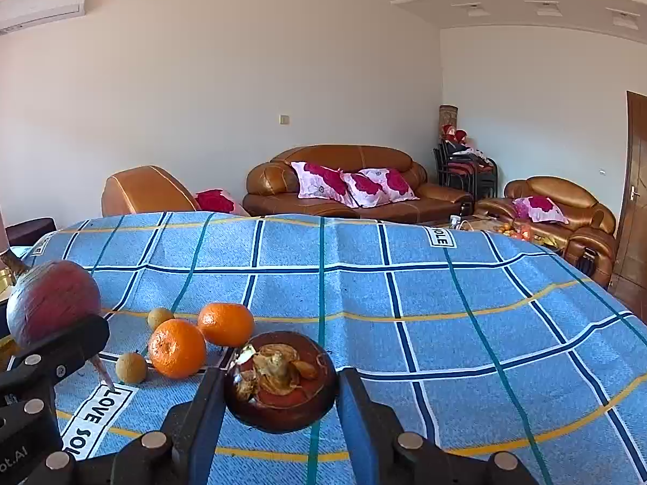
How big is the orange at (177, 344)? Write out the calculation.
True size ≈ 4.5 cm
Opposite edges: (177, 318), (177, 378)
Size in pixels = 378 - 318 = 60 px
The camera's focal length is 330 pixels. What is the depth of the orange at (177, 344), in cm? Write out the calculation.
Depth = focal length · true size / size in pixels = 330 · 4.5 / 60 = 24.8 cm
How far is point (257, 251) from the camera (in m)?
0.39
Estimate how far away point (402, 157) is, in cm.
312.5
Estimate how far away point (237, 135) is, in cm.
253.1
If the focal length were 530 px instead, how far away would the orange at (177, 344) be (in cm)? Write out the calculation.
Depth = focal length · true size / size in pixels = 530 · 4.5 / 60 = 39.8 cm
